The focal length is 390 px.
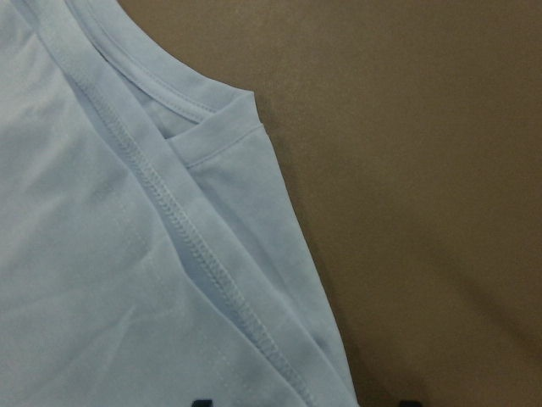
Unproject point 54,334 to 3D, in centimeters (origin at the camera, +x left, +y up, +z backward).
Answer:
(9.5, -5.8, -17.0)

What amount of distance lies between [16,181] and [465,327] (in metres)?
0.215

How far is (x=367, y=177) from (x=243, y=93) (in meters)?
0.073

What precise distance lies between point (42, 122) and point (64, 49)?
4.3 cm

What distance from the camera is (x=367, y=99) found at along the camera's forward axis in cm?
18.6

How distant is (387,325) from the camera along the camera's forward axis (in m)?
0.156

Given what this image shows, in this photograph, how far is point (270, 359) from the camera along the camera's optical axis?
154 millimetres

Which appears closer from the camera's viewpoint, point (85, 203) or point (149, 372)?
point (149, 372)

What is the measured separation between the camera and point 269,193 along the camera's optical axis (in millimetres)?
177

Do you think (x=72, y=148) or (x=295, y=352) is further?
(x=72, y=148)

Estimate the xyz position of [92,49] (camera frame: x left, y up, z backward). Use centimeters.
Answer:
(9.5, 8.1, -20.6)

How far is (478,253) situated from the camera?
0.524ft

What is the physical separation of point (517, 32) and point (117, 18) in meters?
0.209

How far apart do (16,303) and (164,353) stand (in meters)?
0.075

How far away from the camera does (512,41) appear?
0.609ft

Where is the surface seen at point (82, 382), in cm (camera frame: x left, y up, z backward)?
(7.9, -7.5, -16.3)

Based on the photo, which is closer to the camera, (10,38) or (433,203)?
(433,203)

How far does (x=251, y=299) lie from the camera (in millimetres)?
160

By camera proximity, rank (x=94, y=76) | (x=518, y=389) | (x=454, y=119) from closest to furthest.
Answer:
(x=518, y=389), (x=454, y=119), (x=94, y=76)

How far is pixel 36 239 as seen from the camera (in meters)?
0.184

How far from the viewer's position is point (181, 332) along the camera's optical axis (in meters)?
0.163

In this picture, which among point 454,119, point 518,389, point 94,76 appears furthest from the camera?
point 94,76

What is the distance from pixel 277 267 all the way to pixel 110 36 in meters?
0.158
